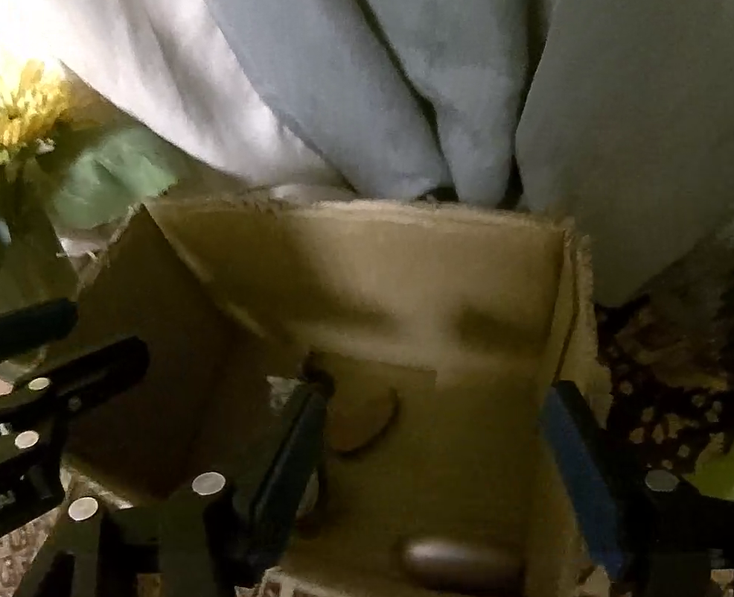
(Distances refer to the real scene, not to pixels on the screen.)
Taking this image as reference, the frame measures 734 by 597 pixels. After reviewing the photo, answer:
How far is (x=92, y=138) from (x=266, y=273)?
0.160 meters

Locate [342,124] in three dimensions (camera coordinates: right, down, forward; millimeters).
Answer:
(-14, -88, 222)

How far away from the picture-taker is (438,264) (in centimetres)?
20.9

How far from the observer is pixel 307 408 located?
109 mm

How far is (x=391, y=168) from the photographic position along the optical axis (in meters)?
0.245

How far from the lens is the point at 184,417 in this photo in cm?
28.8

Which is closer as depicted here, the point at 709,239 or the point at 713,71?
the point at 713,71

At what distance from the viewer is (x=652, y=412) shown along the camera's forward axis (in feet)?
0.815

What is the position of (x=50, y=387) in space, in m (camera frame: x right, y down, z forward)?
(-0.094, 0.027, 0.109)

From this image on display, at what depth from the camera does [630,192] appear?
0.577 ft

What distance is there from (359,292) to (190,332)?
127 millimetres

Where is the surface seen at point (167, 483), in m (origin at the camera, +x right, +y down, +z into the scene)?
(-0.136, 0.123, 0.269)

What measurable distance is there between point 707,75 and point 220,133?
0.971 ft

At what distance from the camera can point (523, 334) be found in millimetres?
234

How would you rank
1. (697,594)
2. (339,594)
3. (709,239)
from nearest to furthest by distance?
(697,594) < (339,594) < (709,239)

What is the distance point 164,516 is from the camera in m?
0.070

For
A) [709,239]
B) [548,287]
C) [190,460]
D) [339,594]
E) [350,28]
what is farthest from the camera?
[190,460]

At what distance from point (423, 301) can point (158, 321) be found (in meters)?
0.161

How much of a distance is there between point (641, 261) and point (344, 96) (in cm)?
17.8

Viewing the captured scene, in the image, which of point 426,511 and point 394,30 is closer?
point 394,30

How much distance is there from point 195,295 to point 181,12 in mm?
198

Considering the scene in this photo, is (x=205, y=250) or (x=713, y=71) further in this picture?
(x=205, y=250)

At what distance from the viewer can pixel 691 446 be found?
0.230m
